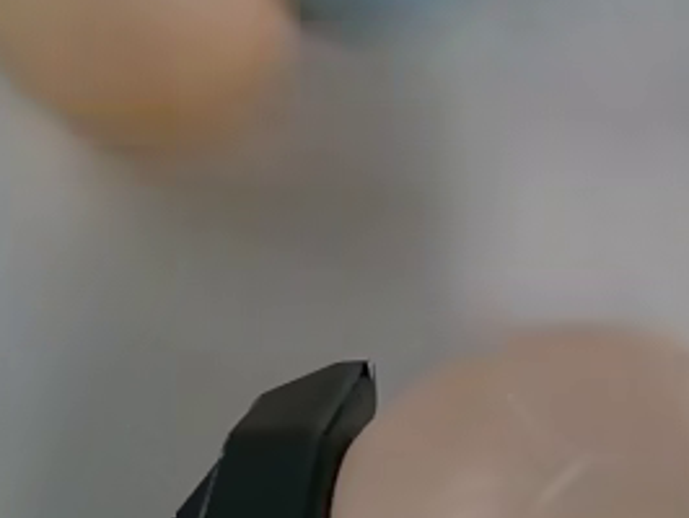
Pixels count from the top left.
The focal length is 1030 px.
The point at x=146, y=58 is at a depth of 148mm.
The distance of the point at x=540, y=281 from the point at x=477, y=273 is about 9mm.
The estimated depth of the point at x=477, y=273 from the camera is 153mm.
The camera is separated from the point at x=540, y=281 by 151mm.
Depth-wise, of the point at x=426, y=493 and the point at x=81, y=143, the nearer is the point at x=426, y=493.
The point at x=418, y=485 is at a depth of 67mm.
